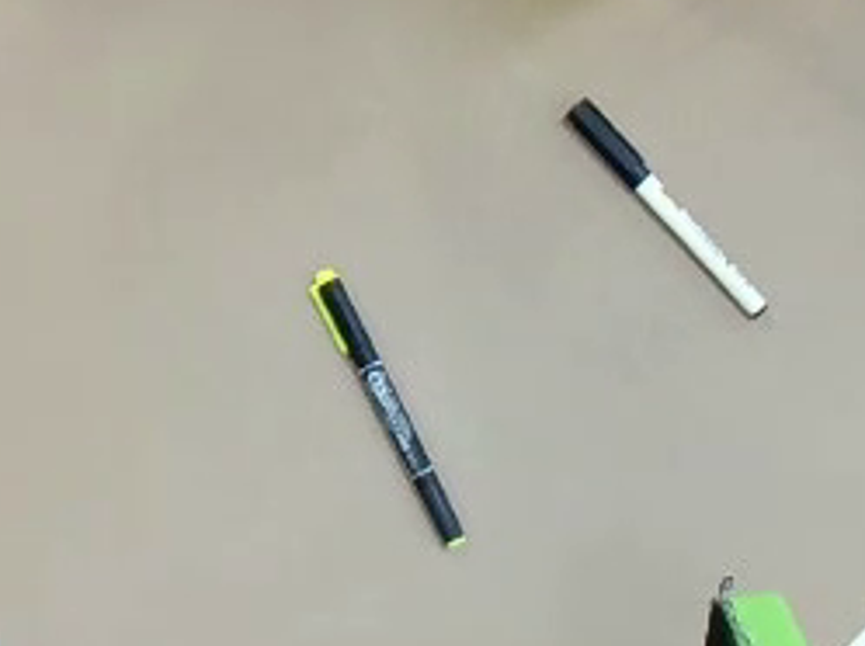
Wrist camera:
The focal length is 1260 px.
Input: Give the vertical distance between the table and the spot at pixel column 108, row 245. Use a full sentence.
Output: Measured up from the table, the spot at pixel column 108, row 245 is at 0.0 inches.
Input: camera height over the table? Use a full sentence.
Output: The camera is 20.8 inches above the table.
